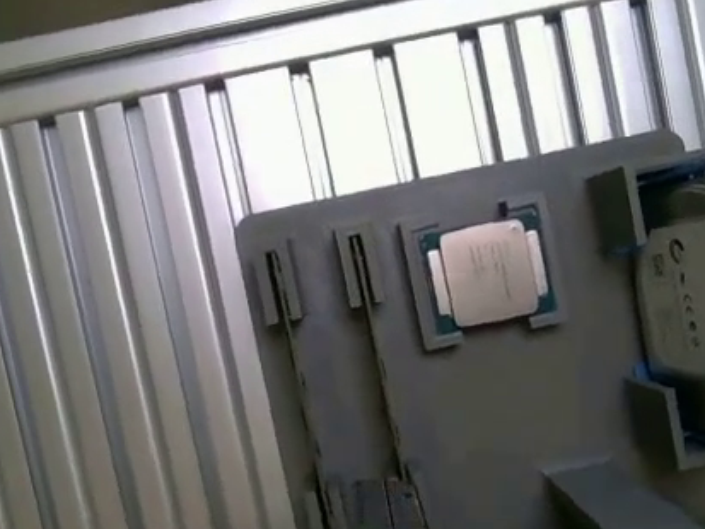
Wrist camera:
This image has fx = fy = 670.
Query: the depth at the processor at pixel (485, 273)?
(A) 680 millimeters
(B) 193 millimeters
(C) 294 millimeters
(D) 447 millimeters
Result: (C)
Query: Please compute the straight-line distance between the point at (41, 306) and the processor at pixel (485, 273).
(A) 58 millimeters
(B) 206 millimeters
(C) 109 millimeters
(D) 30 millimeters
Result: (B)
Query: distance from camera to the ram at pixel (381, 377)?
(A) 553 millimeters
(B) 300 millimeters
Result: (B)
